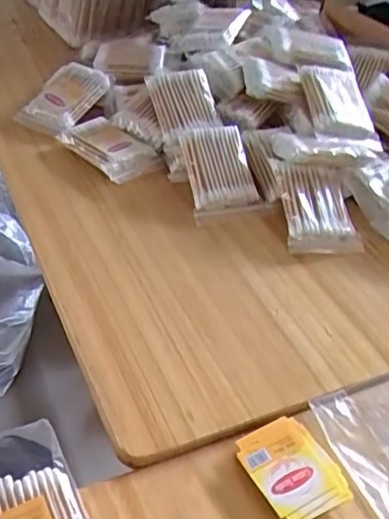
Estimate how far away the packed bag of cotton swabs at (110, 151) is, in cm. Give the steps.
Edges: (57, 137), (163, 166)
True span: about 10.2 cm
Span in the image = sqrt((163 - 57)^2 + (166 - 137)^2) = 110 px
Focal length: about 590 px
Distance from the camera = focal length * true span / span in the image = 590 * 10.2 / 110 = 54.7 cm
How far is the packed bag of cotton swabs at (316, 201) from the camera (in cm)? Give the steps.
Edges: (269, 160), (363, 250)
True span: about 10.8 cm
Span in the image = sqrt((363 - 269)^2 + (250 - 160)^2) = 130 px
Distance from the camera = focal length * true span / span in the image = 590 * 10.8 / 130 = 49.0 cm
